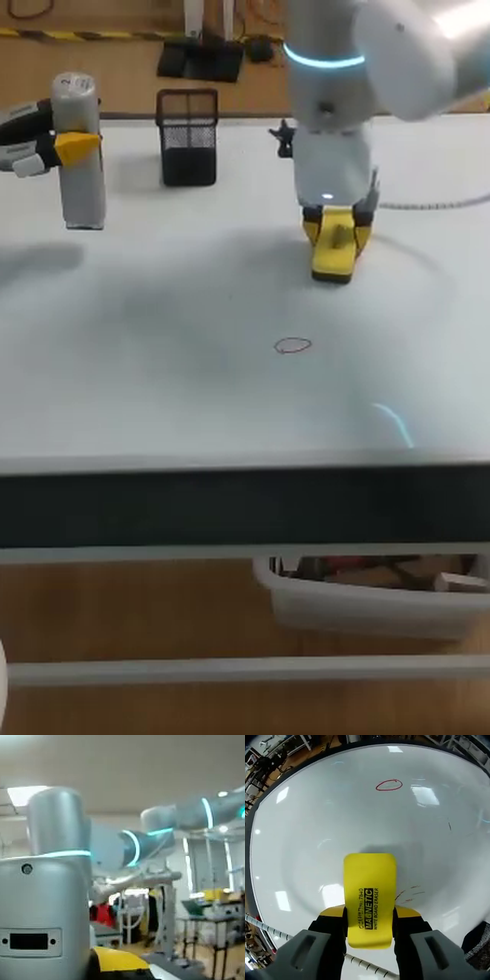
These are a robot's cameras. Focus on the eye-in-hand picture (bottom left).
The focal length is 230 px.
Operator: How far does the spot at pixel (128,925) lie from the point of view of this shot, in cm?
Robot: 438.2 cm.
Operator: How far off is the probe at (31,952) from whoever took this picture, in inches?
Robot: 2.9 in.
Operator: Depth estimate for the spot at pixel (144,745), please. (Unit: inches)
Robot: 98.9 in.
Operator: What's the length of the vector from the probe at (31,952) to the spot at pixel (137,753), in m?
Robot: 2.908 m.
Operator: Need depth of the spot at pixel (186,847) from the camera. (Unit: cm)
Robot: 619.3 cm.
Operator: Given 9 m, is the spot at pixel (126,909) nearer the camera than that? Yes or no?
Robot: Yes.
